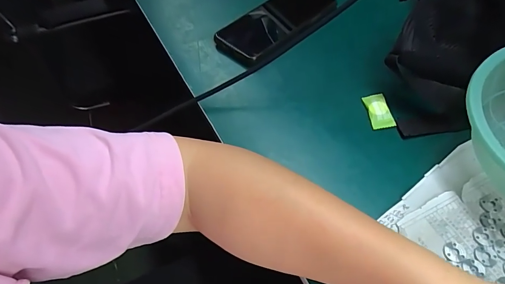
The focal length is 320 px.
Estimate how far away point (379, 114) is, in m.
0.35
